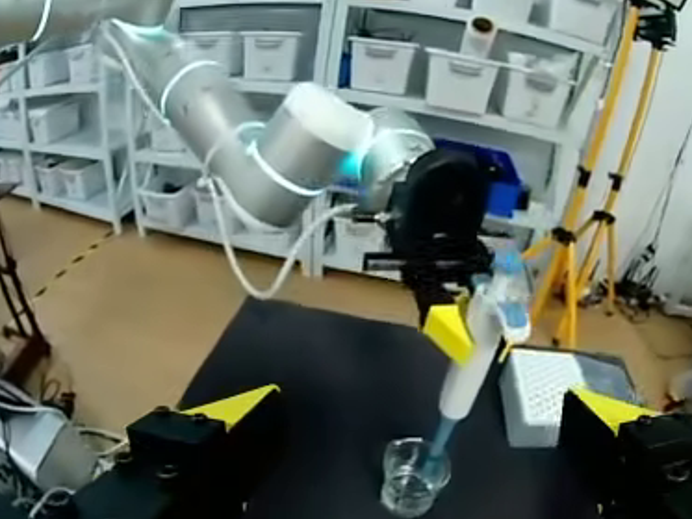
How far does the camera sit from point (305,251)?
around 2.05 m

How far does the camera sit from point (618,112)?
around 1.62 m

How far does the camera sit from point (605,154)?
around 1.76 m

How far does the camera sit from point (468,149)?
around 1.99 m

